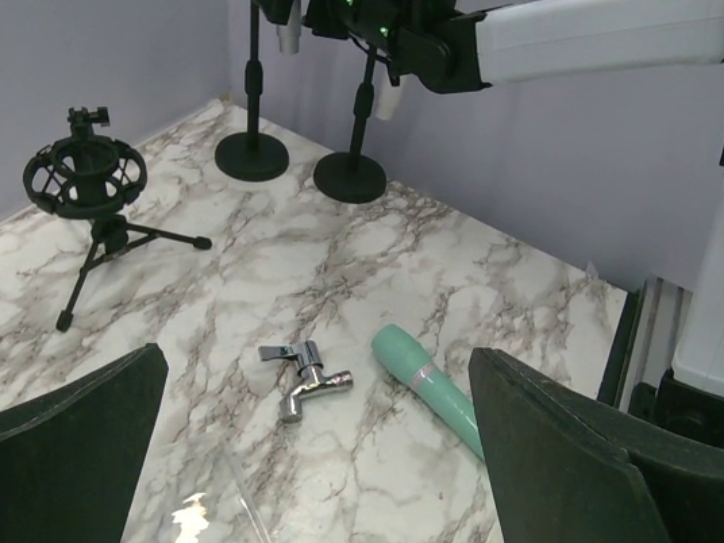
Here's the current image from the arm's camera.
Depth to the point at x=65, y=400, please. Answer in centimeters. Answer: Around 10.0 cm.
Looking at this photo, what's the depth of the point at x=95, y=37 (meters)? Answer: Around 0.653 m.
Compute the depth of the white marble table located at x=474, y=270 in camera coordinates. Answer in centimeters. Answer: Around 71.9 cm.
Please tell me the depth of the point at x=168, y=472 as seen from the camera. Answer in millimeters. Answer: Around 460 mm.
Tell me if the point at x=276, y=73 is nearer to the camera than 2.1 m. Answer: Yes.
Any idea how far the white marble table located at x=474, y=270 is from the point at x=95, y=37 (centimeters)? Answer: Around 56.7 cm.
